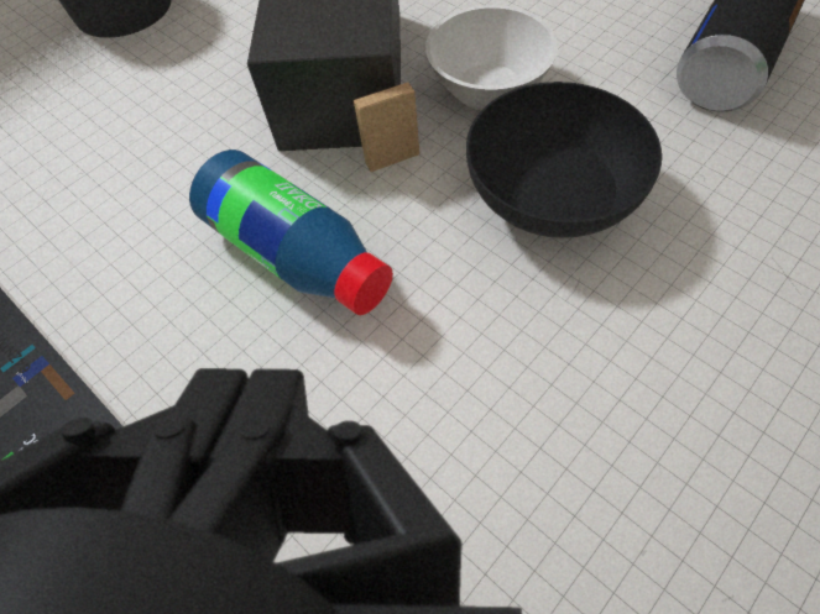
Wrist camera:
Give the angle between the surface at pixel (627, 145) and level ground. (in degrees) Approximately 60°
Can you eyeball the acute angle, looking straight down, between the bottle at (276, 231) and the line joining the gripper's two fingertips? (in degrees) Approximately 38°
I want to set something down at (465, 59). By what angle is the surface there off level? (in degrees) Approximately 54°
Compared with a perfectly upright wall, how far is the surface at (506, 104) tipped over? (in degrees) Approximately 9°
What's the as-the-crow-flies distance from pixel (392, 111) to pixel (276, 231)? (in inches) Approximately 4.1 inches
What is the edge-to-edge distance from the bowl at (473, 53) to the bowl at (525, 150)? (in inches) Approximately 0.3 inches
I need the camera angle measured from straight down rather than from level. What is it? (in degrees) Approximately 31°
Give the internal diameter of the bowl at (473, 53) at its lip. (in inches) Approximately 3.1 inches
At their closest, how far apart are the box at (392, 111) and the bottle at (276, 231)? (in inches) Approximately 2.0 inches
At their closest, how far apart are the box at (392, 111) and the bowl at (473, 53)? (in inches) Approximately 1.3 inches
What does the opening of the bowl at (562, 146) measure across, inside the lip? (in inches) Approximately 4.0 inches
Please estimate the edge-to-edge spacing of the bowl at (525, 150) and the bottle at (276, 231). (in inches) Approximately 2.5 inches
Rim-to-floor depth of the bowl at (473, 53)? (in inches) Approximately 1.2 inches
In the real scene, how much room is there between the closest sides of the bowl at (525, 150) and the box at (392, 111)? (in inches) Approximately 1.4 inches
